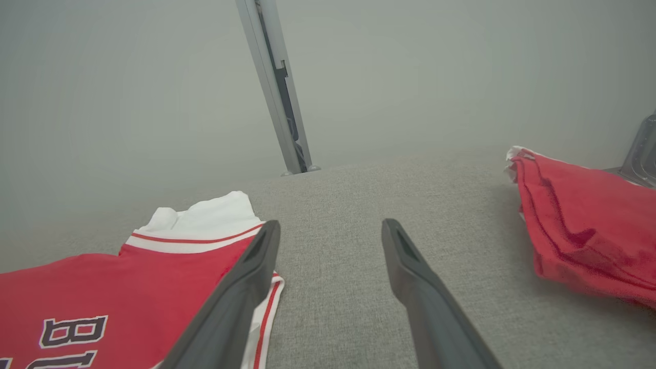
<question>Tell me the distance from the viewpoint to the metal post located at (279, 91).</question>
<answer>Roughly 59.6 centimeters from the viewpoint.</answer>
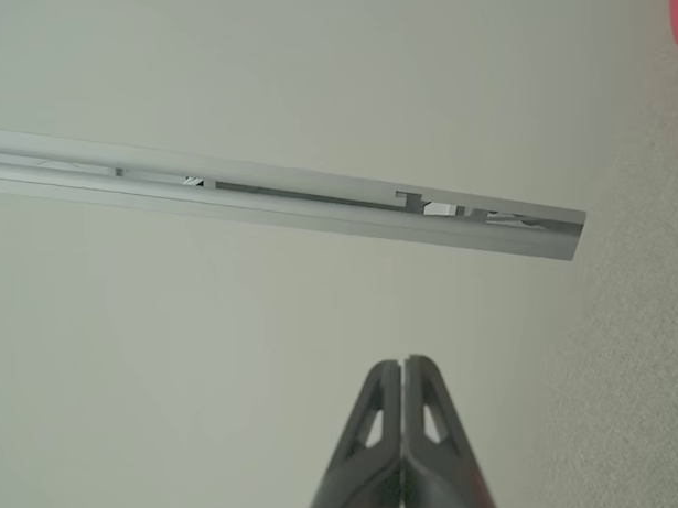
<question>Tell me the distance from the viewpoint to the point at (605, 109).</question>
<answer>Roughly 65.1 centimeters from the viewpoint.</answer>
